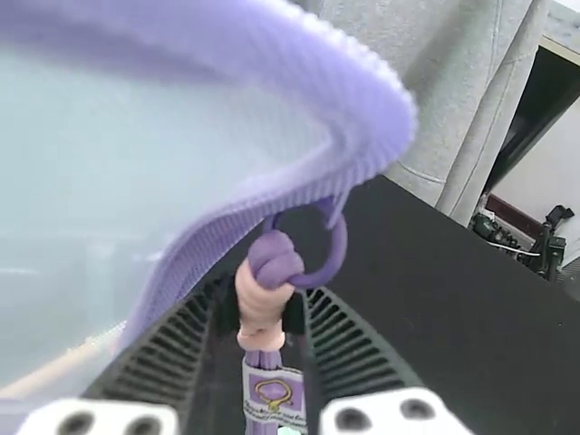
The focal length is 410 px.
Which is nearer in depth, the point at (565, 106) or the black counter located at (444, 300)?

The black counter located at (444, 300).

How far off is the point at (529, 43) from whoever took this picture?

56.0 cm.

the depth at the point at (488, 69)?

57.6 cm.

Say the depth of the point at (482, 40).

56.5 cm.

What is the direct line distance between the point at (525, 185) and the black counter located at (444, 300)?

153.7 cm.

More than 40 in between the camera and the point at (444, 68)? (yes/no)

No.

